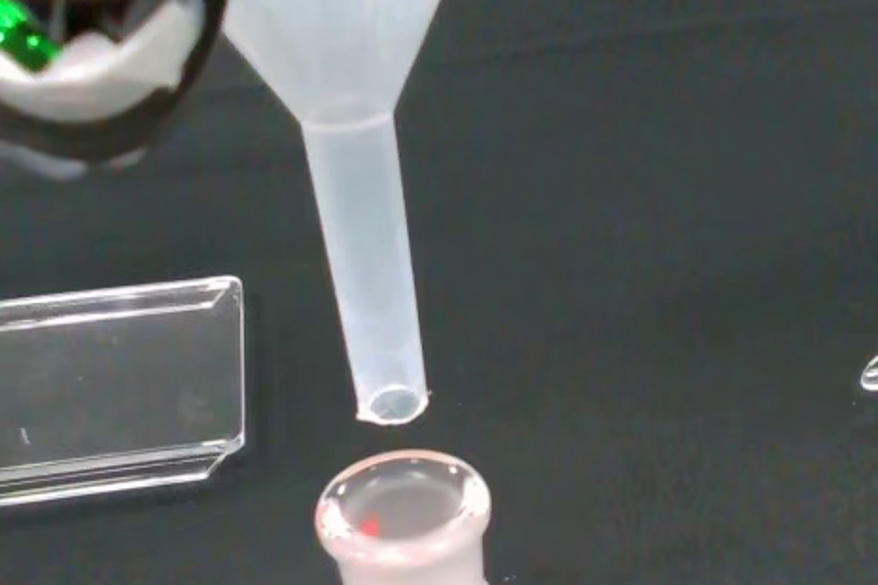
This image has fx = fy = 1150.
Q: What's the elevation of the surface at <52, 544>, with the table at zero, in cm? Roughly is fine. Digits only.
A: 0
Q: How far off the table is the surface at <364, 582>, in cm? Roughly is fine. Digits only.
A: 8
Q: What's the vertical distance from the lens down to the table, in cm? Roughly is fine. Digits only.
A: 21
